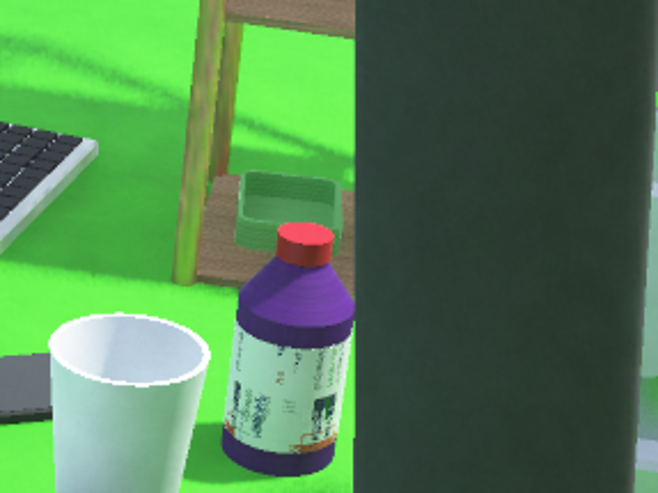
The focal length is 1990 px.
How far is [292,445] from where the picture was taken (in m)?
1.085

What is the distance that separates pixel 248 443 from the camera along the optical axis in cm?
108.9

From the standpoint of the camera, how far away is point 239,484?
107.9 cm

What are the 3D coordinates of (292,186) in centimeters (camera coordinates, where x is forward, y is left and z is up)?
(143.8, 2.6, 4.3)

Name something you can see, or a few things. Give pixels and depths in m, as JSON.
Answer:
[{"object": "cup", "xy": [124, 427], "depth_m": 0.941}]

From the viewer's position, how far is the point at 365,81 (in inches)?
21.15

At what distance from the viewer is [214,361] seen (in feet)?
3.971

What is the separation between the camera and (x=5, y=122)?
1.488m

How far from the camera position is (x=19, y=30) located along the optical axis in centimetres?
174.3

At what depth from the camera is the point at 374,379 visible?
560 mm
